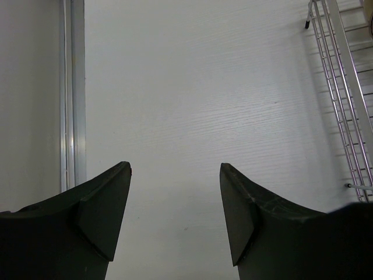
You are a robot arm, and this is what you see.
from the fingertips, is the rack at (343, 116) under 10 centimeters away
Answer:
No
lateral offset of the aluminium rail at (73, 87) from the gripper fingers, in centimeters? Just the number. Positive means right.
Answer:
-20.4
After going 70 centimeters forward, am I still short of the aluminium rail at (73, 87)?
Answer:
No
